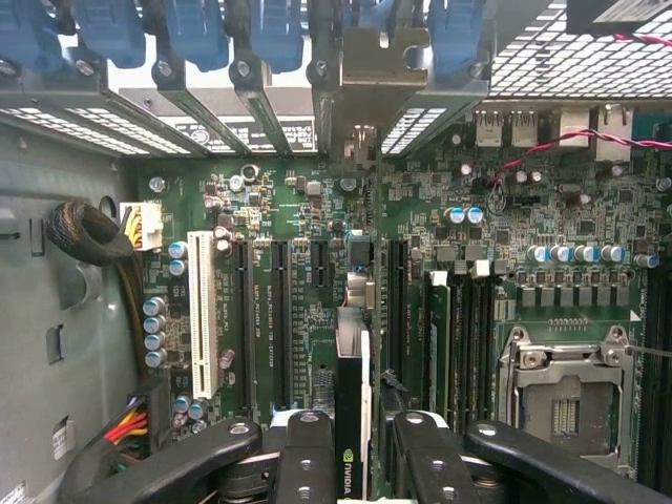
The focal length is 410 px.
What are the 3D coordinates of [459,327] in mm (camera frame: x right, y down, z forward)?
(67, 38, 222)

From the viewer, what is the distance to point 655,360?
22.8 centimetres

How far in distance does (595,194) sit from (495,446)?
0.182 metres

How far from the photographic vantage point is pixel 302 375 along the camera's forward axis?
22.4 cm

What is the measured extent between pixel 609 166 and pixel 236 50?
20.1cm

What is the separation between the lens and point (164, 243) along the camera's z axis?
217mm

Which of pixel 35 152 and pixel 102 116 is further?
pixel 35 152

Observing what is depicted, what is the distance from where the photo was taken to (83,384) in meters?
0.179

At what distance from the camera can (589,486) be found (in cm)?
7.9

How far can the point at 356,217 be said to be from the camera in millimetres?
220

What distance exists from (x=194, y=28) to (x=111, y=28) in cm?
2.0

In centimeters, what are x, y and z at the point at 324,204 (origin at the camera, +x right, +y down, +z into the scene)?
(-0.5, -2.8, 21.9)

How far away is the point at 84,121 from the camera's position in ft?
0.447

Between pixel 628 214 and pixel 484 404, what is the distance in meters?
0.130

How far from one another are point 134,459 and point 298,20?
196mm

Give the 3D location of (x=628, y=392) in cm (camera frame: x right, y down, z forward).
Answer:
(16.4, 7.6, 22.8)

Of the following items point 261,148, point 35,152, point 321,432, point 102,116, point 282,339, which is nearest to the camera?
point 321,432

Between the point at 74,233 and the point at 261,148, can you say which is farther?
the point at 261,148

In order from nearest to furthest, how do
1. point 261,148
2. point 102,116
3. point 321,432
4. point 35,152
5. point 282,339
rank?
1. point 321,432
2. point 102,116
3. point 35,152
4. point 261,148
5. point 282,339

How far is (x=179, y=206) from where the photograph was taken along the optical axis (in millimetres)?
216

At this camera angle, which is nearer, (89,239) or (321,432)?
(321,432)

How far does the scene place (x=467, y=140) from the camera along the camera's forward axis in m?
0.210

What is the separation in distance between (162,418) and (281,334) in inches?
2.89
